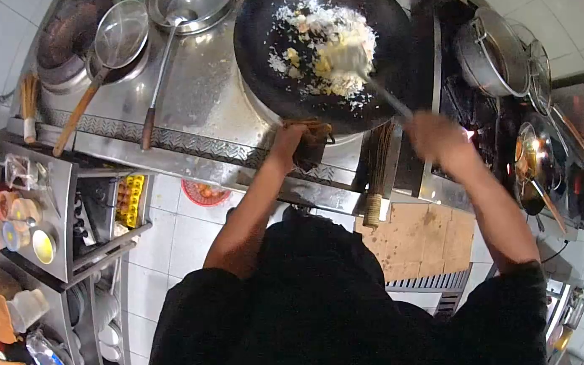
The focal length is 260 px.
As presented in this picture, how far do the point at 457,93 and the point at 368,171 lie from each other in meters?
0.395

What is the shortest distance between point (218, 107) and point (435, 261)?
1.637m

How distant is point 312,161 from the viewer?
53.0cm

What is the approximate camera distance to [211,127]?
67.9 centimetres

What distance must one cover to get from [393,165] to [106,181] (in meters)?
1.058

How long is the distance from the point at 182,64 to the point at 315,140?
0.472 m

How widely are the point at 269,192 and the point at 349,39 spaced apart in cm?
49.2

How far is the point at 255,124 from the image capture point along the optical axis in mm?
697

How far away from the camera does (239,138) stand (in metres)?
0.686

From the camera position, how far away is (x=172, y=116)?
671 millimetres

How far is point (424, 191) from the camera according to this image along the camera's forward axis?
0.674 m

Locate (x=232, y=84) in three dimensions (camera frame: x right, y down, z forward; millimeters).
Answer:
(-166, -278, 680)

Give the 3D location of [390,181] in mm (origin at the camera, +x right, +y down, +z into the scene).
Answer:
(281, -4, 705)

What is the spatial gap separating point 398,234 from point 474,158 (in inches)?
51.84

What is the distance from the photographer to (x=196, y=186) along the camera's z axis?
1.208 m

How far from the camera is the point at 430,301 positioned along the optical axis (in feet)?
4.940

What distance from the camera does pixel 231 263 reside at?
385 mm

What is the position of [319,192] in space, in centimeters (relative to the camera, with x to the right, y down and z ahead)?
(7.4, 2.6, 68.9)
